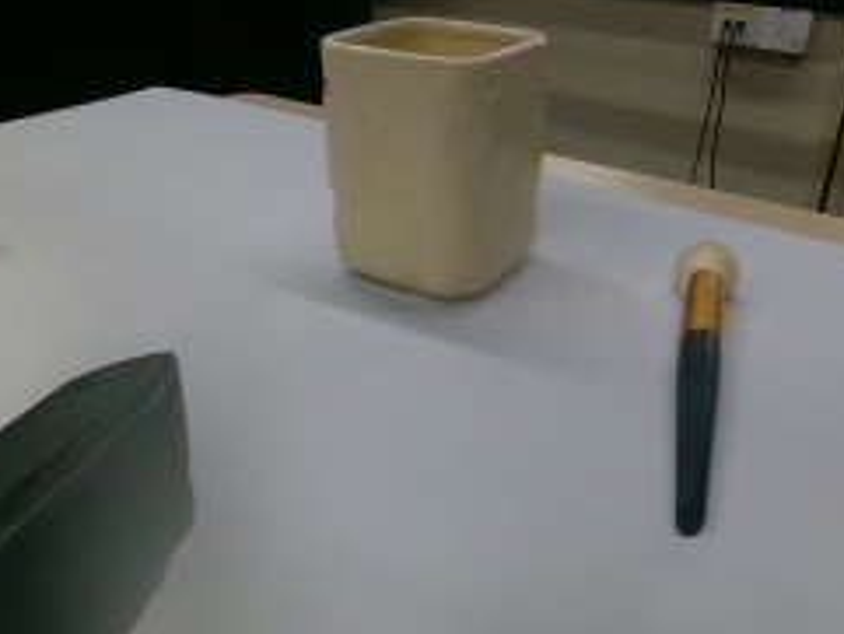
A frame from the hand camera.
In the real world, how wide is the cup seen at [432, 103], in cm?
9.5 centimetres.
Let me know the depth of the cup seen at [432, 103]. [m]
0.297 metres.
